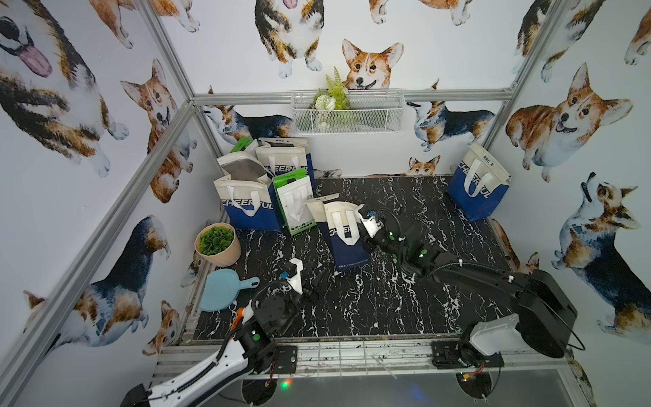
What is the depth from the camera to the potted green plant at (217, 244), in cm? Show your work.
Edge pixels: (217, 222), (217, 266)
True size ≈ 15.9 cm
Size in pixels = 266 − 222 = 44 px
Focal length ≈ 250 px
Distance from the camera = focal length × true size / size in pixels = 250 × 15.9 / 44 = 90.3 cm
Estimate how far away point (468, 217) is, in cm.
106.6
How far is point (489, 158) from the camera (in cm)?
95.6
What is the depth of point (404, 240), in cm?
59.8
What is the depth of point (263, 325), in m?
0.57
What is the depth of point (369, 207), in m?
1.12
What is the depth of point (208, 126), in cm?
102.5
